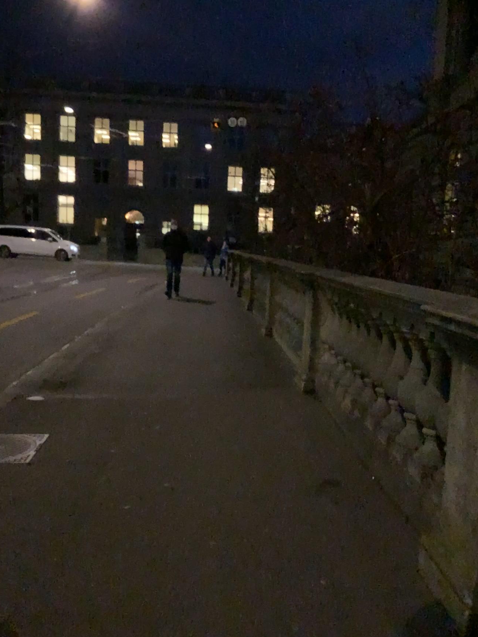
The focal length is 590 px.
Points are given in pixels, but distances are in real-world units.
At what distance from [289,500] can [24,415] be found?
224cm

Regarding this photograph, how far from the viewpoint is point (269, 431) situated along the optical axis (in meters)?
4.05

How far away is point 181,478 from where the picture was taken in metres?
3.24

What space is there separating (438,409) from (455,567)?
870 millimetres

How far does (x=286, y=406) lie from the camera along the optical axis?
15.2 feet

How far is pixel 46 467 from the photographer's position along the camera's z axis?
3363 millimetres

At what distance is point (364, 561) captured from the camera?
2.41 metres

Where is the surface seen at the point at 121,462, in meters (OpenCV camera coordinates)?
(-0.69, 0.84, 3.47)

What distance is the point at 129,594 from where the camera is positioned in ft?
7.15

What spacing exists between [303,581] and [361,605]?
0.82 ft

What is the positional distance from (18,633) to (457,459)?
1.61m

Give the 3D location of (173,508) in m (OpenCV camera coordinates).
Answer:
(-0.32, 0.93, 2.88)

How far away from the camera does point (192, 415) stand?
4393 millimetres

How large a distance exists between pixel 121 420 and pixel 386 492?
6.56 feet

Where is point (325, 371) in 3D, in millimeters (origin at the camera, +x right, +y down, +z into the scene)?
(701, 430, 4814)

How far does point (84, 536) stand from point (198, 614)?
2.45ft

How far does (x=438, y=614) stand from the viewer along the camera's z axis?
6.75ft

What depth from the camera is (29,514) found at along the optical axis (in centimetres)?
279
